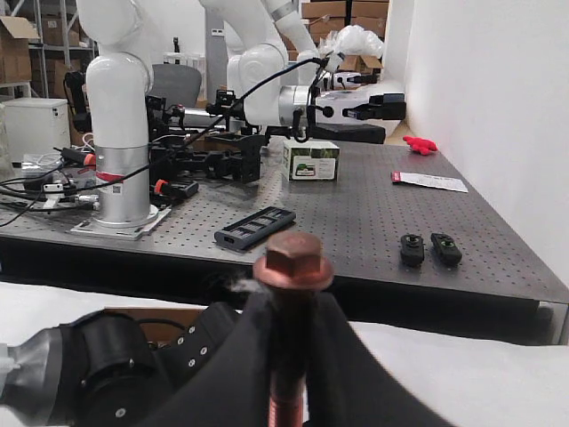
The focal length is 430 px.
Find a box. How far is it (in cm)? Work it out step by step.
Position in the image: (311, 160)
Edges: (283, 160), (338, 160)
Size in pixels = 338 - 283 = 55 px
True size ≈ 15.7 cm
Depth = focal length · true size / size in pixels = 430 · 15.7 / 55 = 122.7 cm
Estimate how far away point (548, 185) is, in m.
0.83
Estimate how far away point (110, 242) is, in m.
0.77
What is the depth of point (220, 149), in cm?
121.7
